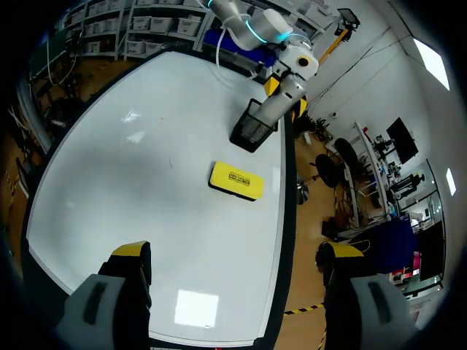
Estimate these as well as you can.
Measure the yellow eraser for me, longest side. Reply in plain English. Roughly 10.9 centimeters at its longest.
